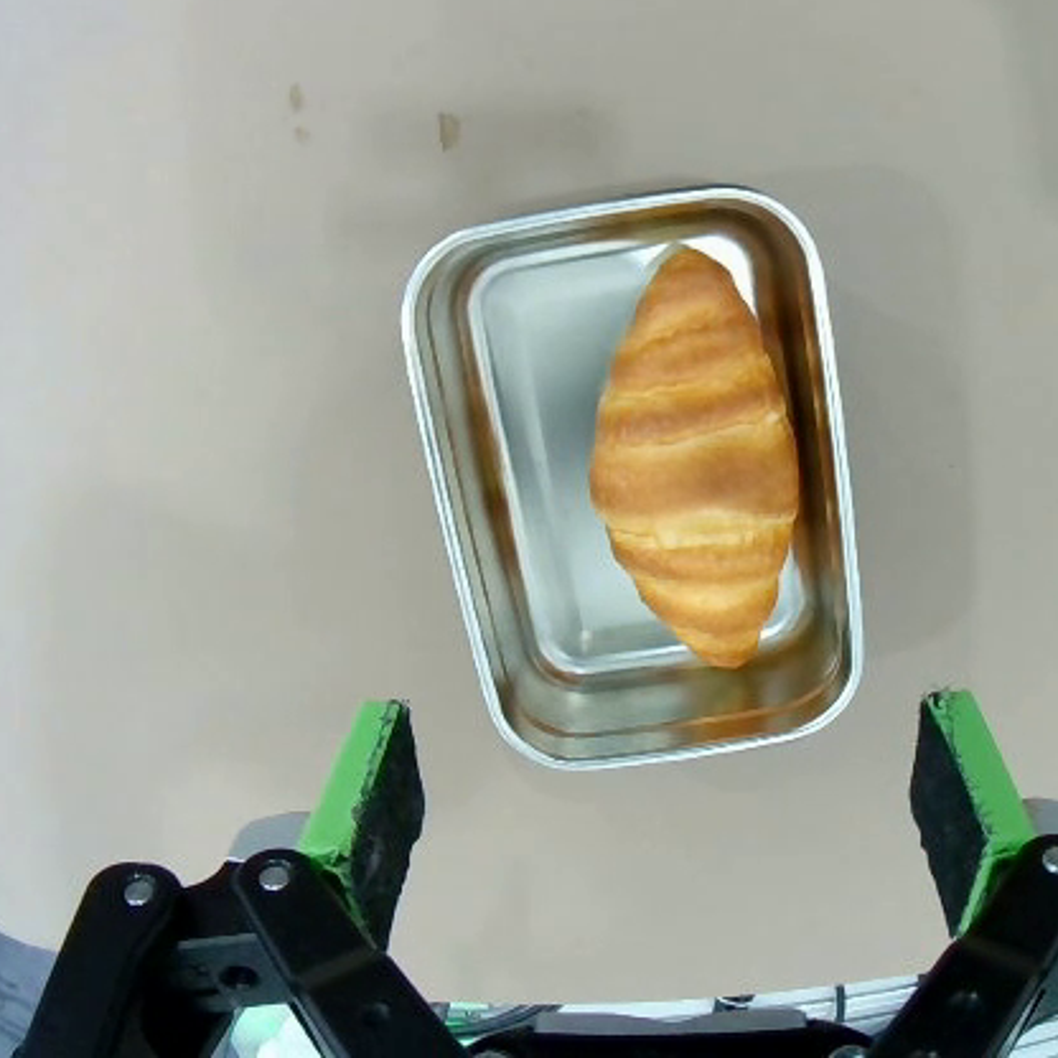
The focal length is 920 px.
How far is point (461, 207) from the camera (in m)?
0.31
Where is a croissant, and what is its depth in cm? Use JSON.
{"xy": [695, 474], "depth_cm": 28.8}
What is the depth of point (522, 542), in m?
0.34
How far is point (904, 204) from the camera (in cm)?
31.0
